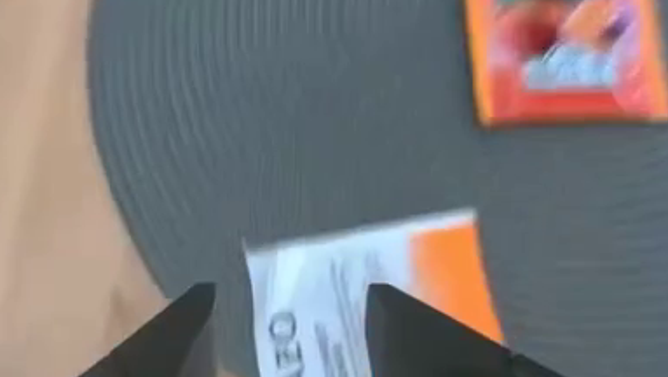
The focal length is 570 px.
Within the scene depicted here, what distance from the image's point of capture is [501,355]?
79 millimetres

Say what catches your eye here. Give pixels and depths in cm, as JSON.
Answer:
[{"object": "white-orange sachet", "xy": [327, 325], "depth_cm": 18.9}]

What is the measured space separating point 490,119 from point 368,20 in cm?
6.2

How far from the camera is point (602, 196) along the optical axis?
0.692ft

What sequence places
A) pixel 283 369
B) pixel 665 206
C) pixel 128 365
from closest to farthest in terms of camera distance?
pixel 128 365, pixel 283 369, pixel 665 206

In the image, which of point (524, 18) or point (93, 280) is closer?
point (93, 280)

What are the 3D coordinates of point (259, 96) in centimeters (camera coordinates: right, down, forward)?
(-3.0, -3.6, 22.2)

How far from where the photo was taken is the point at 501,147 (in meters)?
0.217

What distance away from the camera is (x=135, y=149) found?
215mm

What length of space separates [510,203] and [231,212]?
99 millimetres

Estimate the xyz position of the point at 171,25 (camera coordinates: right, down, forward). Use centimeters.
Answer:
(-6.8, -6.8, 23.2)

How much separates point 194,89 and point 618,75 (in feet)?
0.512

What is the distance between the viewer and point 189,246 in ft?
0.665

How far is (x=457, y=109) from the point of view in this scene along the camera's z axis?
221 mm

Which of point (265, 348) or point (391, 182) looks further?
point (391, 182)

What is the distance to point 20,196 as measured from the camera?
21.0 cm

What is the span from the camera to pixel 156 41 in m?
0.230

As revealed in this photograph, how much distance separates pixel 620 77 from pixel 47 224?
21.9 cm
